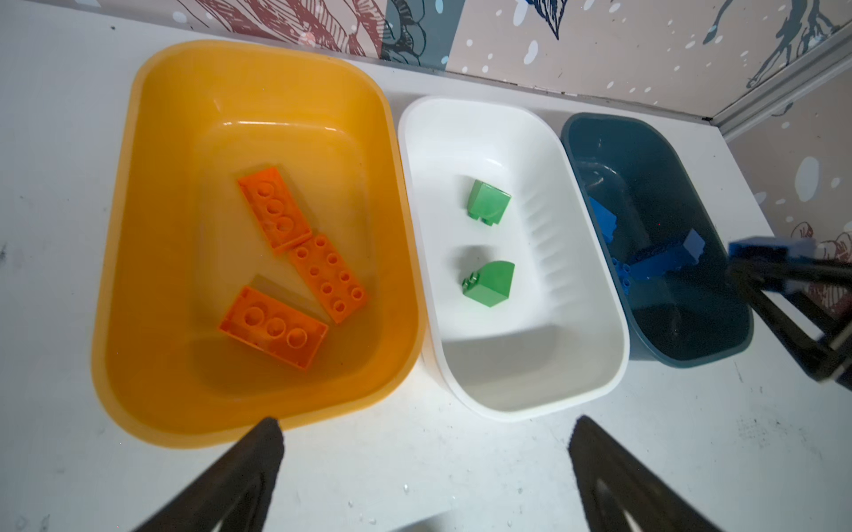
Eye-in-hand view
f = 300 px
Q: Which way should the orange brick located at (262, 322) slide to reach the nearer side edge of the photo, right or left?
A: left
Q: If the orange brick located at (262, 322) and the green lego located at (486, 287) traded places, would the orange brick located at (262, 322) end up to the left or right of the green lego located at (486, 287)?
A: right
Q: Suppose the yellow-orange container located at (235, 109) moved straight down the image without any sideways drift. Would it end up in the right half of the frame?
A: no
